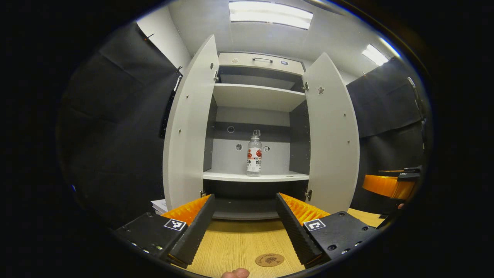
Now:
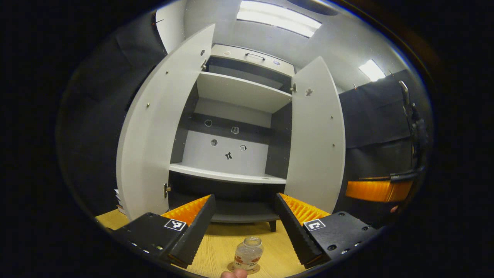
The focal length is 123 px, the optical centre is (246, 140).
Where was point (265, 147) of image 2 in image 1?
[287, 145]
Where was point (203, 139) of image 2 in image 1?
[228, 146]
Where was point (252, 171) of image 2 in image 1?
[277, 169]
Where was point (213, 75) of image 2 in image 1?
[227, 85]
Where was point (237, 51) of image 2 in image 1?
[244, 57]
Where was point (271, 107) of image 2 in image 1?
[287, 107]
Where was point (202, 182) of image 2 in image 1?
[231, 186]
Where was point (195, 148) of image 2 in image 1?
[222, 155]
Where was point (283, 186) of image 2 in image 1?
[306, 182]
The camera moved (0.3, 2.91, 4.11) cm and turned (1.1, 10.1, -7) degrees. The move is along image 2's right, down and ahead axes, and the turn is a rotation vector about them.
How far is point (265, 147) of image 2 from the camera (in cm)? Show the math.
In image 1: (287, 145)
Lens distortion: small
With the camera's turn undone = (287, 145) rotated by (-1.1, -10.1, 7) degrees = (263, 151)
Parallax in y = 151 - 147 = 4 px, too small to triangulate
Depth by eye: about 71.8 cm
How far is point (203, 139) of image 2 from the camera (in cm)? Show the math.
In image 1: (228, 146)
Lens distortion: small
With the camera's turn undone = (228, 146) rotated by (-1.1, -10.1, 7) degrees = (204, 145)
Parallax in y = 145 - 139 = 6 px, too small to triangulate
Depth by eye: about 63.5 cm
